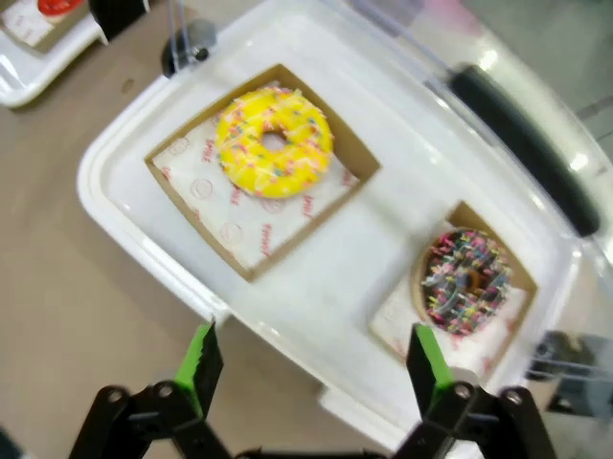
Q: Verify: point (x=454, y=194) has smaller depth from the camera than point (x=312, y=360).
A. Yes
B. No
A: B
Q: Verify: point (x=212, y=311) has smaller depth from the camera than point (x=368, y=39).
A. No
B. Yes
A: B
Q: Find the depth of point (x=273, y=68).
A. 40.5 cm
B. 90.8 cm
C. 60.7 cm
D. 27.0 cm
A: D
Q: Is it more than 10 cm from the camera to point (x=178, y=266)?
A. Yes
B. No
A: A
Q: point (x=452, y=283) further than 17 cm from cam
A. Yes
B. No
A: A
